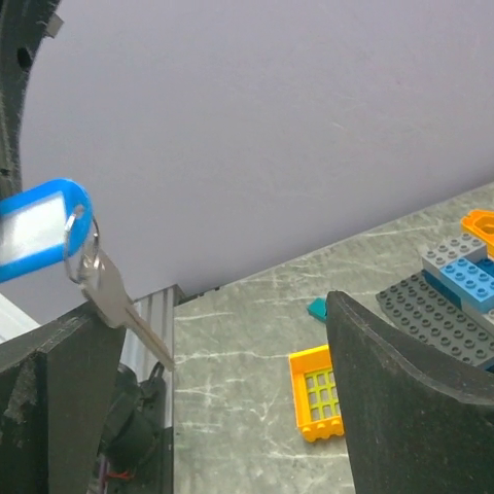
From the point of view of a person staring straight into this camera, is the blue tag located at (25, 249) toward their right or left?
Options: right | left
right
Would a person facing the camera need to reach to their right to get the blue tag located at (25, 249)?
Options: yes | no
yes
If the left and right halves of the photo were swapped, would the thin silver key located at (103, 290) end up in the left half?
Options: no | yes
no
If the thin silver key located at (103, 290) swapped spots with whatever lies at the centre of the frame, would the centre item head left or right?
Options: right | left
left
